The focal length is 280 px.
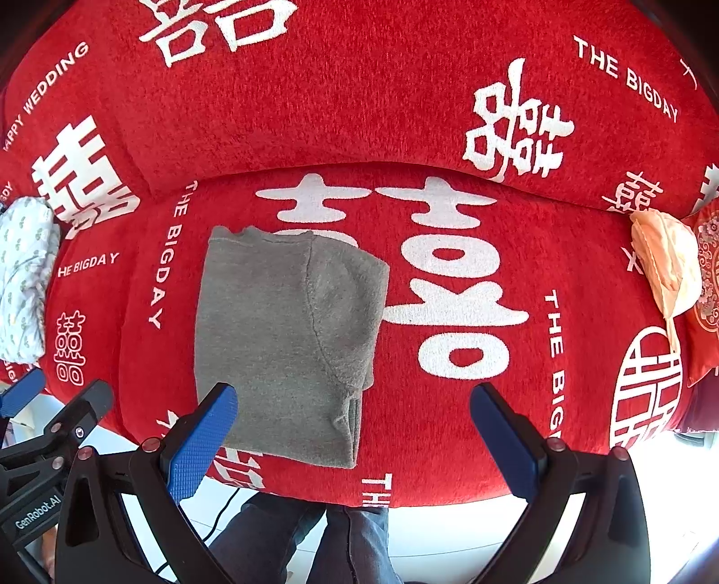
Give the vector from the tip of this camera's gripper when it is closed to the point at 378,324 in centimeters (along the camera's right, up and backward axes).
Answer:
(2.4, 1.8, -17.1)

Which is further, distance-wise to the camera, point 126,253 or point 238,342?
point 126,253

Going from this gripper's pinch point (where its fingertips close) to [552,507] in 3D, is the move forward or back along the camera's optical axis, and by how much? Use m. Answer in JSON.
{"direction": "back", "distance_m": 0.087}

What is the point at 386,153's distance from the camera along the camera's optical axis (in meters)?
0.336

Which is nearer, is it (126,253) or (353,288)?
(353,288)

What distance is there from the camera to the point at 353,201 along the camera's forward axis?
0.385 meters

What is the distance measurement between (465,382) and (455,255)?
16.6 centimetres

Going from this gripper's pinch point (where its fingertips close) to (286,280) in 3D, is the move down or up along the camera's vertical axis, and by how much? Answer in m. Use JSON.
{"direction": "up", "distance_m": 0.067}

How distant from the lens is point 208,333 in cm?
30.4

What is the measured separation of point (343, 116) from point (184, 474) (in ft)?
1.208

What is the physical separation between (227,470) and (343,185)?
471mm

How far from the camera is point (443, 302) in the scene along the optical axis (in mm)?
337

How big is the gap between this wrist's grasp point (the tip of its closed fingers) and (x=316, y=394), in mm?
169

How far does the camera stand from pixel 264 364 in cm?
28.8

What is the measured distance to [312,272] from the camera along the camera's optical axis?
0.314 metres

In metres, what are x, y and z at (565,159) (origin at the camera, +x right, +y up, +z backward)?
(0.334, 0.234, -0.296)

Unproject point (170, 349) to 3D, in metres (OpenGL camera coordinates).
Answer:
(-0.281, -0.064, -0.355)

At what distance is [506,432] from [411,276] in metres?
0.281

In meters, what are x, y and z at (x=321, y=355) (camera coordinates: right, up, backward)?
(-0.034, -0.050, -0.285)

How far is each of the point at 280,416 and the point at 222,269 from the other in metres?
0.194

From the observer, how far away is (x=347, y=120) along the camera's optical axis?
291 mm

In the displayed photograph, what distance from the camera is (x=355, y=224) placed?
0.373 m

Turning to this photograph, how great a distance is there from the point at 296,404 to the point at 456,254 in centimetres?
27.5

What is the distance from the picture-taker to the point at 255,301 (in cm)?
30.5
